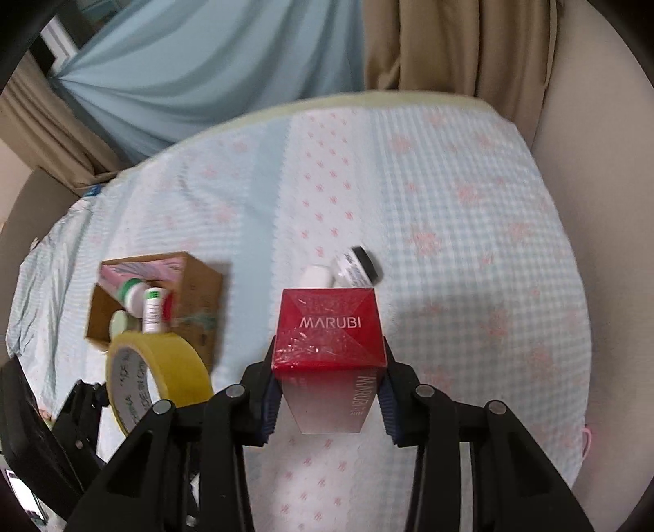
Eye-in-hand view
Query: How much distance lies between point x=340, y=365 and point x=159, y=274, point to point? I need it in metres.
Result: ~0.440 metres
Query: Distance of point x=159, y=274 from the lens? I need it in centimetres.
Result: ~38.6 centimetres
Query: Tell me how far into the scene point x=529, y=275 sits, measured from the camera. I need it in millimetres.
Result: ~280 millimetres
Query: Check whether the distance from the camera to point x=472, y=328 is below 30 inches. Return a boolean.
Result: true
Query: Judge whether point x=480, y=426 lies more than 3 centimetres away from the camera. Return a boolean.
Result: true
